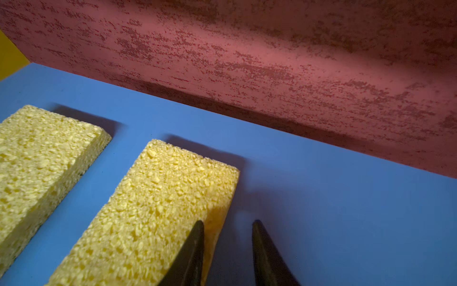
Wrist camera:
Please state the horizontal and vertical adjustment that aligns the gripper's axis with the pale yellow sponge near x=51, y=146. It's 127 millimeters left and 29 millimeters up.
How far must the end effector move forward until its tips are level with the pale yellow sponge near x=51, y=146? That'd be 44 millimeters.
